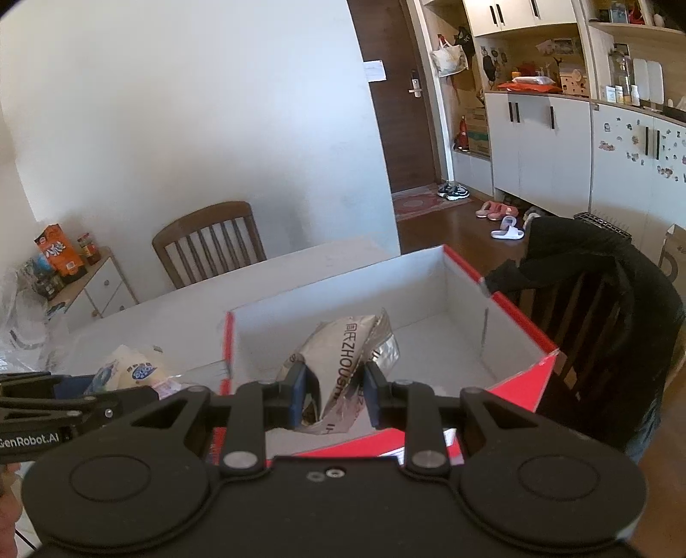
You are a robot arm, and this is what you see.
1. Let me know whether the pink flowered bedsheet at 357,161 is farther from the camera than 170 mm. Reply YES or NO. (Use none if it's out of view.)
none
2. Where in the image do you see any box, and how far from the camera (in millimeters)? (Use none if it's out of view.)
515,326, 256 mm
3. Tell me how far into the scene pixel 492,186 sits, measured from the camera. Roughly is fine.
2347 mm
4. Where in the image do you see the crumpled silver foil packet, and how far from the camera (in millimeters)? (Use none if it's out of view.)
343,356, 142 mm
